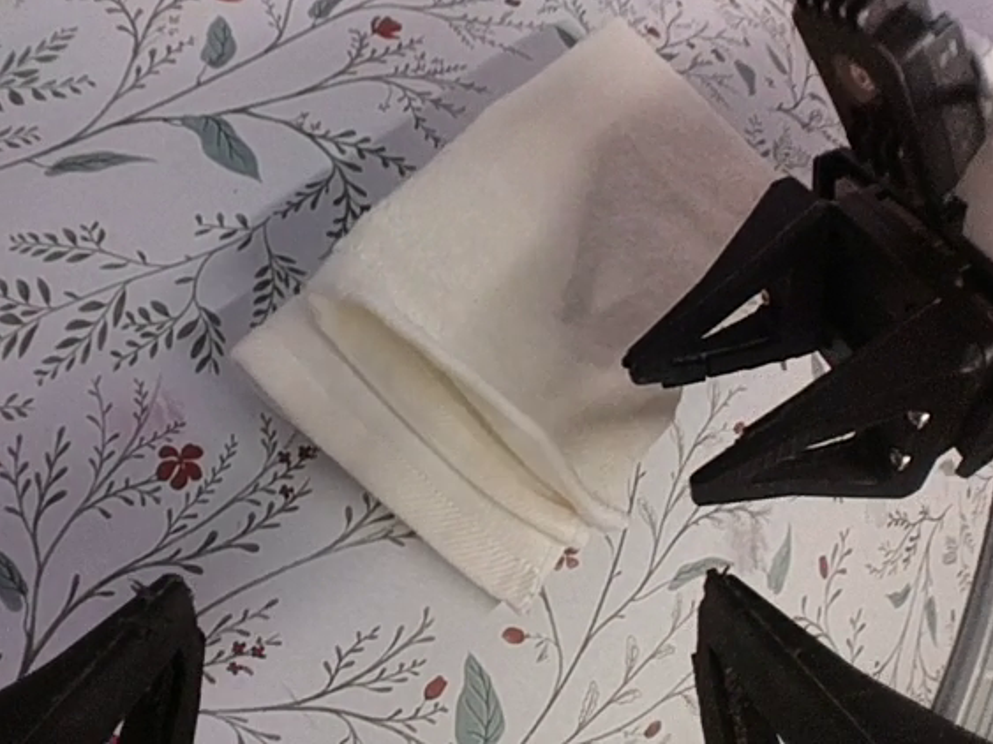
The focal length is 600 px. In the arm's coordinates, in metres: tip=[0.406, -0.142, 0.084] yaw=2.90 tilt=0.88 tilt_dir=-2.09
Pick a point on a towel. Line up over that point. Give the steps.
Towel: at (445, 357)
Going straight down, the gripper lands at: (361, 585)
Offset right in the picture ~ 0.014 m
Offset up in the picture ~ 0.062 m
Picture right, in the arm's axes = (cos(yaw), sin(yaw)) = (cos(2.90), sin(2.90)) = (-0.971, 0.239)
Picture up, in the arm's axes = (-sin(yaw), cos(yaw)) = (-0.239, -0.971)
Move = offset right * picture right + offset up * picture up = 0.014 * (-0.971, 0.239) + 0.062 * (-0.239, -0.971) = (-0.028, -0.057) m
New position = tip + move = (0.406, -0.142) + (-0.028, -0.057) = (0.378, -0.199) m
Distance to move = sqrt((-0.028)**2 + (-0.057)**2) = 0.064 m
Lined up before the move (within 0.02 m)? 0.064 >= 0.02, so no
